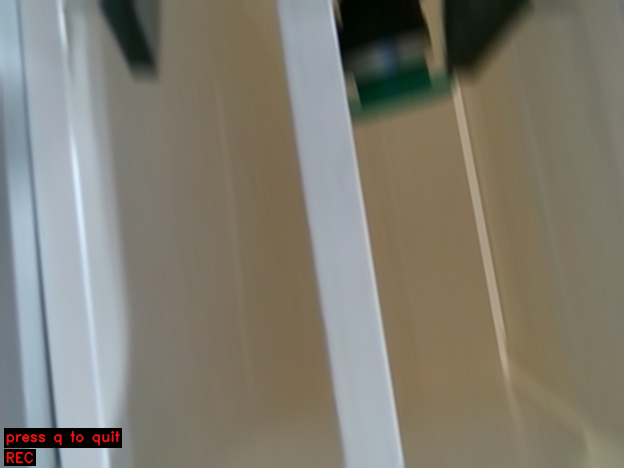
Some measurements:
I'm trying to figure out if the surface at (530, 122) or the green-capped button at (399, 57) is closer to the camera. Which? the green-capped button at (399, 57)
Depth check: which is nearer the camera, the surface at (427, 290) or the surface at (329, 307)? the surface at (329, 307)
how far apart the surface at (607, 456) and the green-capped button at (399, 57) around 5.0 in
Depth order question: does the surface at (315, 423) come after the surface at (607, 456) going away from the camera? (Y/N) Y
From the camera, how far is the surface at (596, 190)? around 6.1 in
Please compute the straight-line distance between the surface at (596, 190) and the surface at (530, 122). around 3.0 in
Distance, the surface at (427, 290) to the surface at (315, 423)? around 7.2 in
